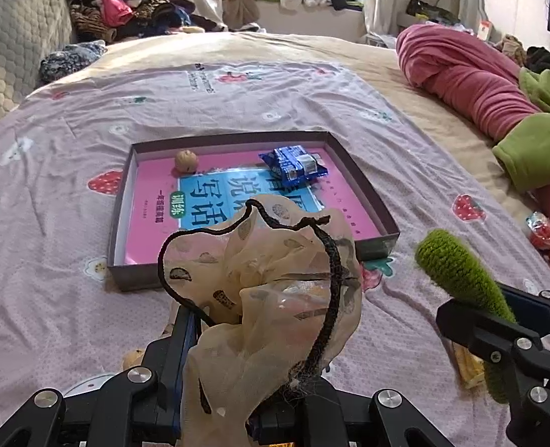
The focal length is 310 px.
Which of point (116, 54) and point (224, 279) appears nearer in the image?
point (224, 279)

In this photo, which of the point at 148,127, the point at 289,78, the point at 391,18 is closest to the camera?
the point at 148,127

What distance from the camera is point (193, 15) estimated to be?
1.760m

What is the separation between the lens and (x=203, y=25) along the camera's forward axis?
5.882ft

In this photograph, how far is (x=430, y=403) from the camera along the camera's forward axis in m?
0.204

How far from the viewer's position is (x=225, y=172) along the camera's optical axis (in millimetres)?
417

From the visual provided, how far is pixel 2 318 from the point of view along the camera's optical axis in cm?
20.6

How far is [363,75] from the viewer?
91.0cm

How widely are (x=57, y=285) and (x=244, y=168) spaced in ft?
0.933

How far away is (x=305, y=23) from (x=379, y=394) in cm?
302.6

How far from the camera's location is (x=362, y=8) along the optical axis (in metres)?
2.390

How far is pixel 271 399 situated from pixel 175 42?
1.456m

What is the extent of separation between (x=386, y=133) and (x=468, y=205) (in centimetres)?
21.8

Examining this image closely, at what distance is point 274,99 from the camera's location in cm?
60.4

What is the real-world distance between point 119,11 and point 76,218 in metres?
1.504

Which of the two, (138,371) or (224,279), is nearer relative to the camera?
(138,371)

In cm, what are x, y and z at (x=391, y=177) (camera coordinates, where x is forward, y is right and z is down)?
(44.1, 17.7, -6.9)

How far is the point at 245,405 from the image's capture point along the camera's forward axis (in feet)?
0.217

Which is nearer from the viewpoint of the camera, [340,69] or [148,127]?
[148,127]

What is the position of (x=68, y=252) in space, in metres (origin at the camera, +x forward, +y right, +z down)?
(0.287, -0.227, 0.031)

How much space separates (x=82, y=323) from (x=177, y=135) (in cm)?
33.4

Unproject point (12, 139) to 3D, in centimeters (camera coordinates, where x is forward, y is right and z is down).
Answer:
(44.4, -52.2, -18.3)

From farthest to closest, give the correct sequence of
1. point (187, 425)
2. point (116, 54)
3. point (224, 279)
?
point (116, 54) → point (224, 279) → point (187, 425)
